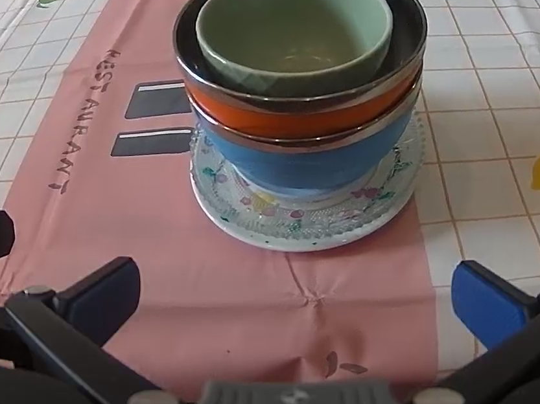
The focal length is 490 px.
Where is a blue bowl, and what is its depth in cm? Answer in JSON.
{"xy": [296, 171], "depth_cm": 22.7}
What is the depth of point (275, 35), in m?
0.263
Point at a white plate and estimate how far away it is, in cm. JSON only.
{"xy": [267, 221], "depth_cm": 26.9}
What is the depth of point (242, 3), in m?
0.255
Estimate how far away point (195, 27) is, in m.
0.235
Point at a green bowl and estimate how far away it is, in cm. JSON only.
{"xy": [281, 31], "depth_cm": 26.4}
